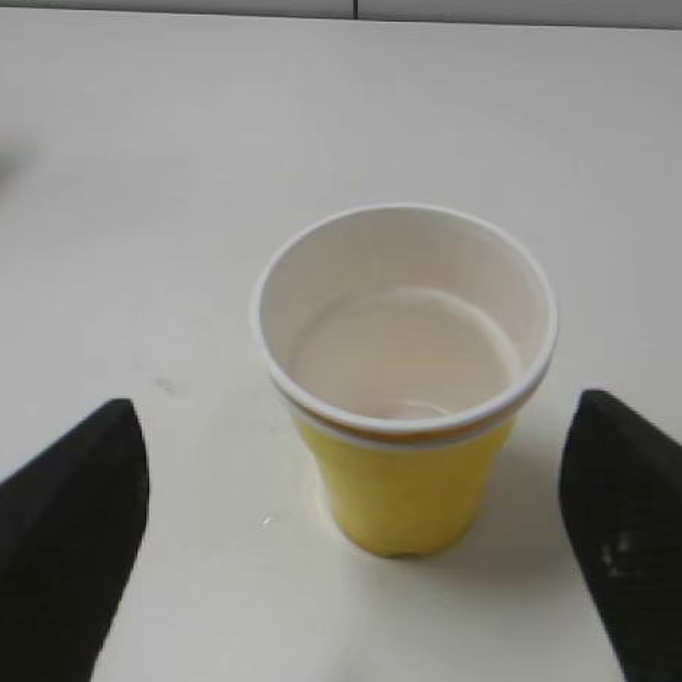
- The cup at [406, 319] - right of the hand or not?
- Yep.
